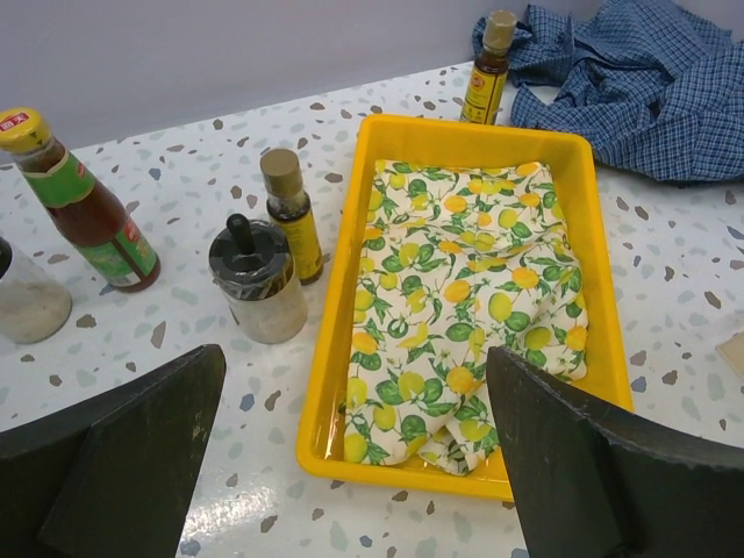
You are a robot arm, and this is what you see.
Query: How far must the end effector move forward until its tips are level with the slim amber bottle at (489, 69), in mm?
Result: 398 mm
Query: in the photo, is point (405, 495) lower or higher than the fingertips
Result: lower
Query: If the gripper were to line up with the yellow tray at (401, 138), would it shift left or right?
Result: right
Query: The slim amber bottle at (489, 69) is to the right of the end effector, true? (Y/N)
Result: Y
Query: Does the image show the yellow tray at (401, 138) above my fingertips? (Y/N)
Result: Y
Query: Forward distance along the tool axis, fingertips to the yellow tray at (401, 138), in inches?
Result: 14.7 in
